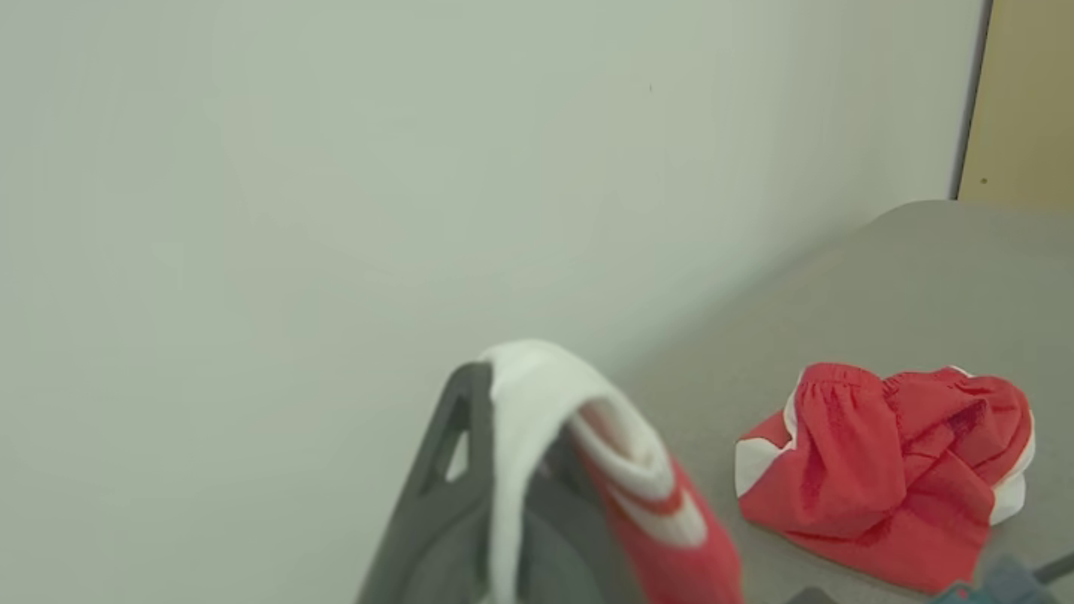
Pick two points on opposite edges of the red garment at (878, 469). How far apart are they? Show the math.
Real size ≈ 12.7 cm
Opposite edges: (843, 564), (914, 372)
Size in pixels = √((914 − 843)² + (564 − 372)²) = 205 px
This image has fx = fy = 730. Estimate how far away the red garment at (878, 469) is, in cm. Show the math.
Depth = focal length × real size ÷ size in pixels = 730 × 12.7 ÷ 205 = 45.2 cm
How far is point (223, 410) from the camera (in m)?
0.515
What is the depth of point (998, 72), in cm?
152.2
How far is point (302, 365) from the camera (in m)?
0.555
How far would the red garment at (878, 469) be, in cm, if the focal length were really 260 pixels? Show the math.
Depth = focal length × real size ÷ size in pixels = 260 × 12.7 ÷ 205 = 16.1 cm
